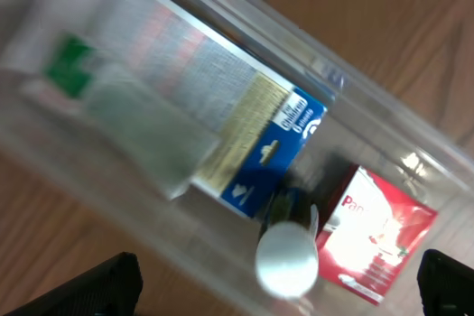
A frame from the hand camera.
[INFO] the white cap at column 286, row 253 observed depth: 0.135 m
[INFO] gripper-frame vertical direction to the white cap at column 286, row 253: Down
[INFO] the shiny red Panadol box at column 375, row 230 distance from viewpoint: 0.214 m
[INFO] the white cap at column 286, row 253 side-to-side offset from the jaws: Right 0.008 m
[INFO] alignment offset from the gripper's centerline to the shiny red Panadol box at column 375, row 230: Right 0.076 m, down 0.067 m
